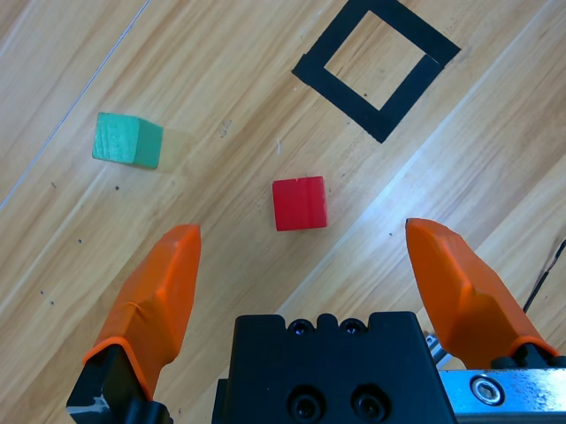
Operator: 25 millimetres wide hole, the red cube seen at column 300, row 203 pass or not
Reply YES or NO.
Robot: NO.
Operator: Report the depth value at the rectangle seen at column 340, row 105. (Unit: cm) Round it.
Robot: 31 centimetres from the camera.
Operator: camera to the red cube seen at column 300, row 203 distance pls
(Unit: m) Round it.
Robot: That's 0.27 metres.
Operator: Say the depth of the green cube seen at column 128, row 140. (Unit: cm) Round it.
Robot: Estimated at 29 centimetres.
